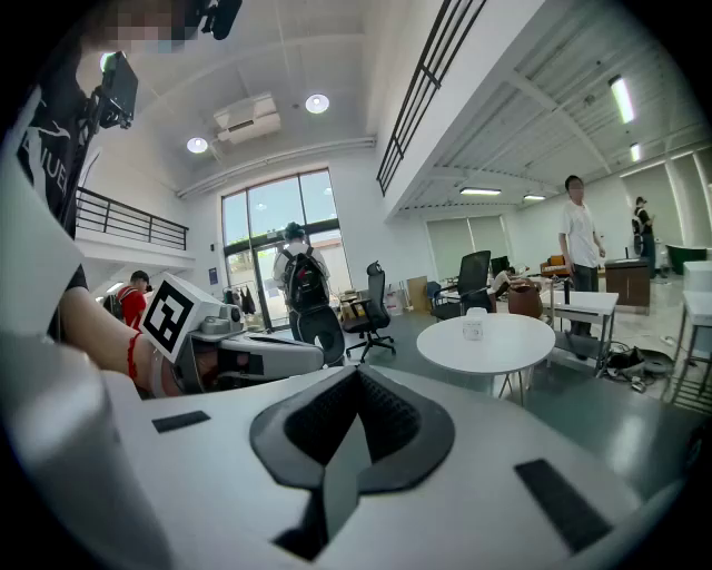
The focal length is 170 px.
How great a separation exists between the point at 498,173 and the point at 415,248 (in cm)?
273.1

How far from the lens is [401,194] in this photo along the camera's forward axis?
9.706 feet

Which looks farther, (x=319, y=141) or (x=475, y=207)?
(x=475, y=207)

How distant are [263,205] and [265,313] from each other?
3146 mm

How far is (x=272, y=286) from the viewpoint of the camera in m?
4.355

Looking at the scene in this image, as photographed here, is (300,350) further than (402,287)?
No

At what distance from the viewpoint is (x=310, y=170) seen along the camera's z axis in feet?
14.523

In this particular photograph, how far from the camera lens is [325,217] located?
4.470 meters

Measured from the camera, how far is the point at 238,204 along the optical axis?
14.015 ft

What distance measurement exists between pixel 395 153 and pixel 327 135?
225.4 centimetres

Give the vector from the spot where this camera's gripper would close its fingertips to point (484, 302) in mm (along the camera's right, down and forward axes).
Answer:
(1239, 135, 1302)

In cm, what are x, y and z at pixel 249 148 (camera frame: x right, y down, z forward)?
(-302.6, -376.4, 347.4)

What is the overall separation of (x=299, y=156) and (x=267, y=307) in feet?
14.658

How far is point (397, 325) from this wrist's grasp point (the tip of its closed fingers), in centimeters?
316.4

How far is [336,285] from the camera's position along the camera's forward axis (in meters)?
4.457

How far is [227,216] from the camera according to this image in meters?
4.243

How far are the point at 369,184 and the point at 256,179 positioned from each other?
3.336 meters

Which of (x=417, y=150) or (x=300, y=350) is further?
(x=417, y=150)

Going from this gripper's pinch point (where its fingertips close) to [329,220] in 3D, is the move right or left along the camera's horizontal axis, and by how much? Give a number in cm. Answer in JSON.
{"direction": "left", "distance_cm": 76.5}

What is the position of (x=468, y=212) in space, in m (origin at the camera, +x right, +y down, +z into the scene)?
(3.593, -2.297, 4.638)

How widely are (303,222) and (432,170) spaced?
3.435 meters

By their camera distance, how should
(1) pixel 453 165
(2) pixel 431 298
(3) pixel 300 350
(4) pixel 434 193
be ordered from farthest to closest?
(2) pixel 431 298 > (4) pixel 434 193 > (1) pixel 453 165 > (3) pixel 300 350

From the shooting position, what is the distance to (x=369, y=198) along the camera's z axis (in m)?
4.315

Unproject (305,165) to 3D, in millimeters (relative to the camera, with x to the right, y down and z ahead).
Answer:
(-1510, -3387, 4152)

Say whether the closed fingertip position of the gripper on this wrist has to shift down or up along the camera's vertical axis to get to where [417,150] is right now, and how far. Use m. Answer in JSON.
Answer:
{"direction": "up", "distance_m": 2.005}

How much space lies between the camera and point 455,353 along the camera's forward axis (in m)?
0.476

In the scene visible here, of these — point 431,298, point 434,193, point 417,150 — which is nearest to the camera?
point 417,150
